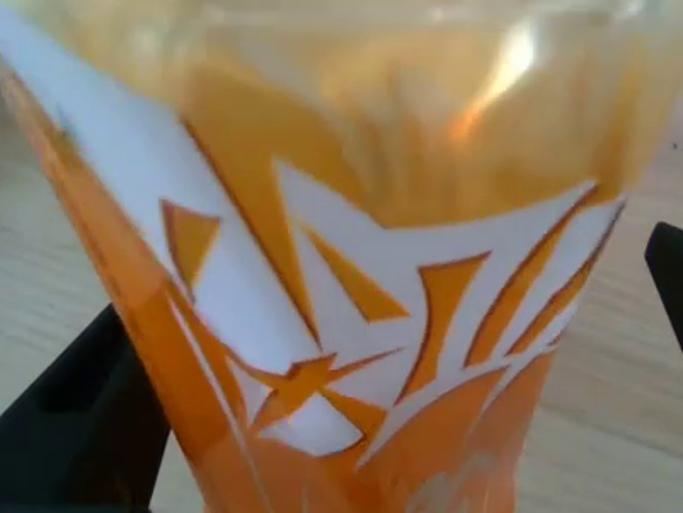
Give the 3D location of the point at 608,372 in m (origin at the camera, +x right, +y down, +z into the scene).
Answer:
(0.083, 0.036, 0.165)

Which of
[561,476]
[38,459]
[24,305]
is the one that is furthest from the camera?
[24,305]

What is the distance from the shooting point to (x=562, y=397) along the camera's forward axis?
16.3 centimetres

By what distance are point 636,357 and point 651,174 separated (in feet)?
0.34

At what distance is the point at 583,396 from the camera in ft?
0.53

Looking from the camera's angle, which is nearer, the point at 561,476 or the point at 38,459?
the point at 38,459

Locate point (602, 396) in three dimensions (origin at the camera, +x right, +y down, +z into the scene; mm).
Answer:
(79, 42, 160)

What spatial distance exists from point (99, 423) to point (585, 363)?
14.3 cm

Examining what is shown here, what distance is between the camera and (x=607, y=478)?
5.65 inches

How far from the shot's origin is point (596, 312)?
0.596 ft

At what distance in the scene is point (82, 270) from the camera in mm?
207

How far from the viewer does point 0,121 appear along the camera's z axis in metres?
0.28

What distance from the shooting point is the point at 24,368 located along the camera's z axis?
178mm

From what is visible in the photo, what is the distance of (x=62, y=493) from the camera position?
67 millimetres

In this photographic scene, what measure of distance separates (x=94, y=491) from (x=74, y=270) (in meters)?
0.15

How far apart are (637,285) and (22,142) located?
0.884ft

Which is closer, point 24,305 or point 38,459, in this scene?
point 38,459
